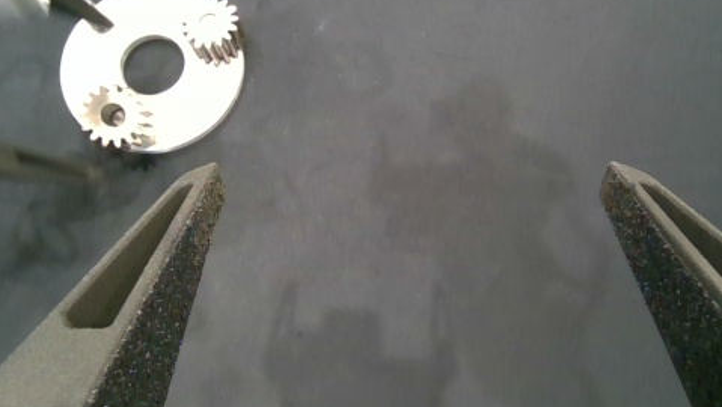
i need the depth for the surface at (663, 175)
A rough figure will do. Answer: Somewhere near 15 in.
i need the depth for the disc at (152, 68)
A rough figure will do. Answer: Somewhere near 15 in.
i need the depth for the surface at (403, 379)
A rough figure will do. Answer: Somewhere near 13 in.
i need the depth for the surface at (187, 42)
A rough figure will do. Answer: Somewhere near 15 in.
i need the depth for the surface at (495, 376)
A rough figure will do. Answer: Somewhere near 13 in.
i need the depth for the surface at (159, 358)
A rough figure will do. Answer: Somewhere near 3 in.
